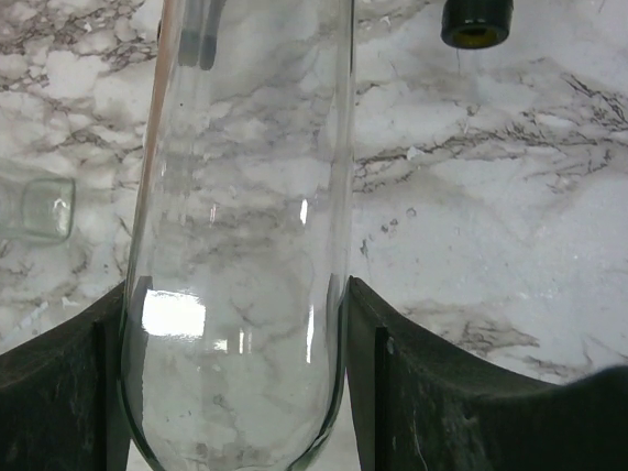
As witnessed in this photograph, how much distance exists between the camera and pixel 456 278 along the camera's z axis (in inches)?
11.55

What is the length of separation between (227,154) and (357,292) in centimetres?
5.1

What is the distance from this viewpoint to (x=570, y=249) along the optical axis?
28.2 cm

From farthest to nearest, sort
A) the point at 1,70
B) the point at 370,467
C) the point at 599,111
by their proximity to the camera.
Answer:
the point at 1,70
the point at 599,111
the point at 370,467

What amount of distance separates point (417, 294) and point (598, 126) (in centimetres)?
13.8

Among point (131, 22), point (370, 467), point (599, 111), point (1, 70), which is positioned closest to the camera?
point (370, 467)

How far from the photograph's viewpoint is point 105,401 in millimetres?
102

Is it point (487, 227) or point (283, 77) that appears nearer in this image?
point (283, 77)

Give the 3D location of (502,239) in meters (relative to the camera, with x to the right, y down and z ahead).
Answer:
(0.108, 0.002, 0.290)

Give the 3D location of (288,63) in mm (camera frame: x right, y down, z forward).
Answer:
(-7, -48, 132)

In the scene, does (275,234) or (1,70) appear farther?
(1,70)

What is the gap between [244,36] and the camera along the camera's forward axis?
0.431ft

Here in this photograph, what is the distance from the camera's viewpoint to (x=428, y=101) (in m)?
0.305

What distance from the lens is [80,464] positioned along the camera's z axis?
8.8cm

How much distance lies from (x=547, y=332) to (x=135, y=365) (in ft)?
0.791

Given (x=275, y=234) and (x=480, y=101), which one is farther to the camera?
(x=480, y=101)

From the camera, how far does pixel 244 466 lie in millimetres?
118

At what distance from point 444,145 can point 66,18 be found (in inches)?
12.64

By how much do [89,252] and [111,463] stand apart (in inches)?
10.98

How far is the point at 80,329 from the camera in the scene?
0.096 m

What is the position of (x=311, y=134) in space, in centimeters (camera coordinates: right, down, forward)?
(-0.1, -2.8, 13.2)

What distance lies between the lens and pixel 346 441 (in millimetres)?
299

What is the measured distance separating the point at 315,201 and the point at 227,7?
0.061 meters
